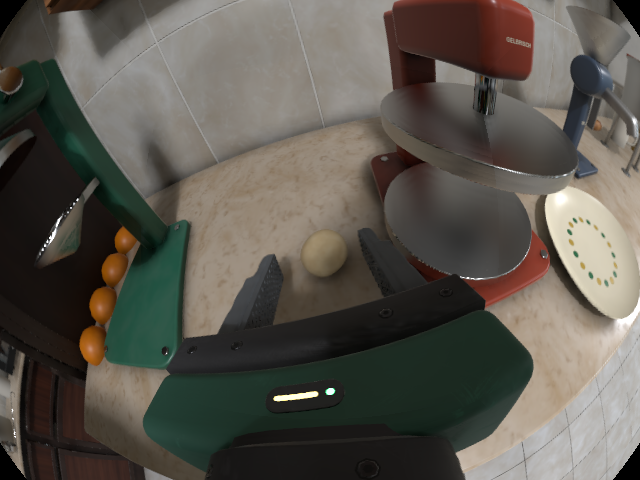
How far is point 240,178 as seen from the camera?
386 millimetres

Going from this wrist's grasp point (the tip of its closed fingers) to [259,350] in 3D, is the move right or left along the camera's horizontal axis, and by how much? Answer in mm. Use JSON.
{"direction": "left", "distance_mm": 18}

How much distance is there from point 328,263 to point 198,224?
0.809 ft

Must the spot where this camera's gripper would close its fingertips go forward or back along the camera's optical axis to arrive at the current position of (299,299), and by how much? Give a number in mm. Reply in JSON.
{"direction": "forward", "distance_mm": 32}

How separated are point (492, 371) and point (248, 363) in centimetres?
6.4

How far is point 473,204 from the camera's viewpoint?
0.658 feet

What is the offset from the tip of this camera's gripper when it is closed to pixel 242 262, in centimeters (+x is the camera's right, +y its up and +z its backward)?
(-9.2, -1.5, -7.7)

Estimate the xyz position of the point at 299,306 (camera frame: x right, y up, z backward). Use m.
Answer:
(-0.020, -0.064, -0.212)

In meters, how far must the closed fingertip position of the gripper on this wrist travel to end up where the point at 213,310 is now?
0.143

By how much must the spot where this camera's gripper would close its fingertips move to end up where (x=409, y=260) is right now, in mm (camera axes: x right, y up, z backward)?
(82, -6, -10)

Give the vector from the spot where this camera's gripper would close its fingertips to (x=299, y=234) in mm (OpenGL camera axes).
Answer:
(-24, 19, -84)

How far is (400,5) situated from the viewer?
11.4cm

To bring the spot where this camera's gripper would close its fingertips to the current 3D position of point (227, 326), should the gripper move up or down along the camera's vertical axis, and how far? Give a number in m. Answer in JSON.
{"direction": "down", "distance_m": 0.030}

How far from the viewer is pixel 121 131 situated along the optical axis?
334mm

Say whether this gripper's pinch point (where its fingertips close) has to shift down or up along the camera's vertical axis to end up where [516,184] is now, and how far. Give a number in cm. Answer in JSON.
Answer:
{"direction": "up", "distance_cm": 4.1}

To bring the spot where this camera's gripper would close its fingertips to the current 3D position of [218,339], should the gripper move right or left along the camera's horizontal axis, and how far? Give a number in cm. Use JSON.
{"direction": "left", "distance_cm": 3.7}

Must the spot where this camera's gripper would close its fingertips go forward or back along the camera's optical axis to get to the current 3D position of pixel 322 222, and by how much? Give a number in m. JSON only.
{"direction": "forward", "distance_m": 0.087}

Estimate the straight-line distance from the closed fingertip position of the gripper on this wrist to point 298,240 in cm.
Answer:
8.3

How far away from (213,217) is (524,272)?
0.413 metres

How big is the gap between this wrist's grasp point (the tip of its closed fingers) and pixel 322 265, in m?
0.023
